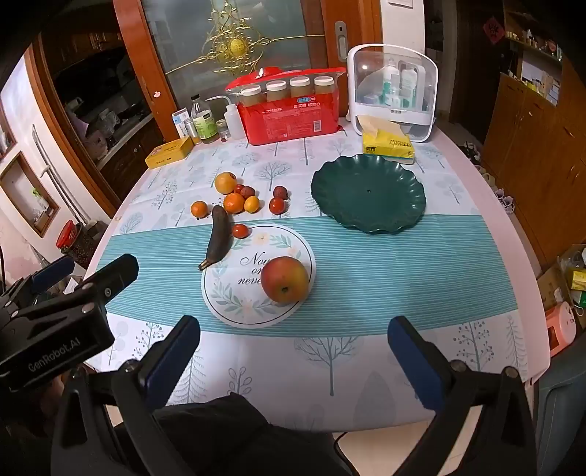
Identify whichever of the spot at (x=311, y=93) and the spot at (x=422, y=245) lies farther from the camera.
The spot at (x=311, y=93).
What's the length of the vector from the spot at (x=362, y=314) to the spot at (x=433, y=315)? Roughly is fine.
Roughly 12 cm.
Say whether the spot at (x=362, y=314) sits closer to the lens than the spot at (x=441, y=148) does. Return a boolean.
True
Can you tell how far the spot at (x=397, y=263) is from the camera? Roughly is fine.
Roughly 35 cm.
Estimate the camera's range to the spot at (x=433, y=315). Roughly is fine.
Roughly 29 cm.
